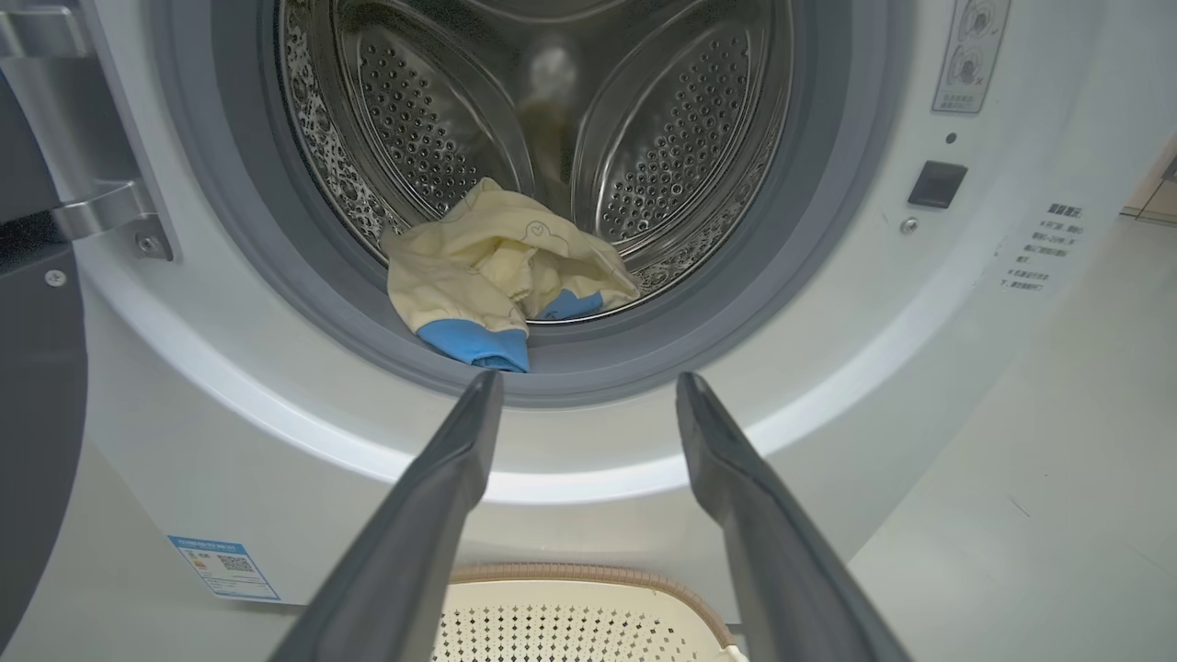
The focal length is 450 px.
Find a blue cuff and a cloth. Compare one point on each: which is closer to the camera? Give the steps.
Blue cuff: pixel (484, 348), depth ≈ 28.7 cm
Cloth: pixel (497, 268), depth ≈ 36.7 cm
Depths: 28.7 < 36.7
Closer to the camera: blue cuff
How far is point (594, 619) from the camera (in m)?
0.39
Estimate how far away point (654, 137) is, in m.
0.49
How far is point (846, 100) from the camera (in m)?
0.19
